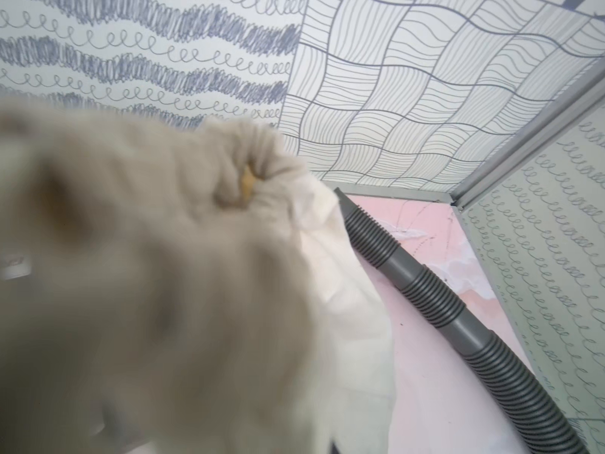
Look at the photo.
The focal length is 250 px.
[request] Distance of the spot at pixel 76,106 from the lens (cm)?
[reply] About 28.0 centimetres from the camera.
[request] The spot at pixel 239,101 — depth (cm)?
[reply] Somewhere near 30.9 centimetres.
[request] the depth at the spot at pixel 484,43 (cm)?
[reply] The spot at pixel 484,43 sits about 30.3 centimetres away.
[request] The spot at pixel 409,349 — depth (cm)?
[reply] Estimated at 32.6 centimetres.
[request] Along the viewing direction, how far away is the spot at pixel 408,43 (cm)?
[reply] 28.8 centimetres.
